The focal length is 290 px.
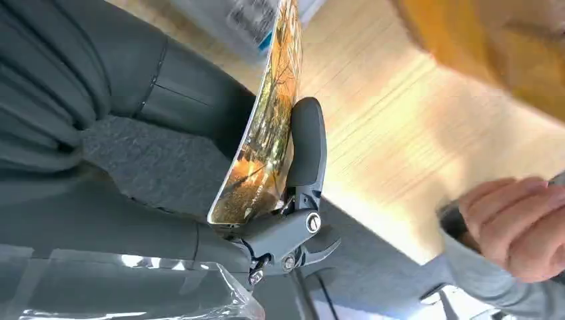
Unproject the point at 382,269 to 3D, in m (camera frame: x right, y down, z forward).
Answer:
(0.797, 0.863, 2.314)

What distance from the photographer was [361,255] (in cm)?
205.5

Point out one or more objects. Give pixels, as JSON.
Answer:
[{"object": "card", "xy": [263, 133]}]

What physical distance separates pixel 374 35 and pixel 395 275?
2672 millimetres

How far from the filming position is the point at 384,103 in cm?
24.1

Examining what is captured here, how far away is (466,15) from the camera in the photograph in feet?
0.419

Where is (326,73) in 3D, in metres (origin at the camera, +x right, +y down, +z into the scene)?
(0.031, -0.064, 0.208)

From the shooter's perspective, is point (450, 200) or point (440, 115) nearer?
point (440, 115)

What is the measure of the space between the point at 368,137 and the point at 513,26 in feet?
0.504

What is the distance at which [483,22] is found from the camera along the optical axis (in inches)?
4.82

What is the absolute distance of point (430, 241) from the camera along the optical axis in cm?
43.7

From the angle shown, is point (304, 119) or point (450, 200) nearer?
point (304, 119)

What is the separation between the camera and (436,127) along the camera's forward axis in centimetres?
28.2

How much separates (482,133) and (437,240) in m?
0.202

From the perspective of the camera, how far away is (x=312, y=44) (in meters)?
0.192

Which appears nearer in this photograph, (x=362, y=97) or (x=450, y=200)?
(x=362, y=97)

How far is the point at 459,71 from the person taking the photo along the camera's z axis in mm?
168

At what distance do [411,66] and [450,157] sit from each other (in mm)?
145
